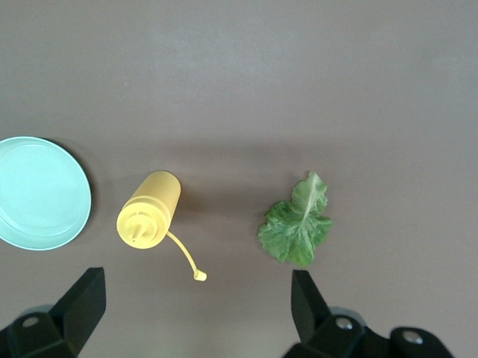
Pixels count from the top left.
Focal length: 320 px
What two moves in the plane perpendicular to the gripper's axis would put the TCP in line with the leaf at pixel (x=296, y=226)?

Move the gripper 0.141 metres right and 0.093 metres down.

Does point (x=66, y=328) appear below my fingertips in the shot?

Yes.

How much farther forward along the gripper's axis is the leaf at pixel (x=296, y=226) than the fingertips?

Around 0.370 metres forward.

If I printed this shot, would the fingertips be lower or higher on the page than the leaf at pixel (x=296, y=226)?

In the shot, the fingertips appear lower than the leaf at pixel (x=296, y=226).

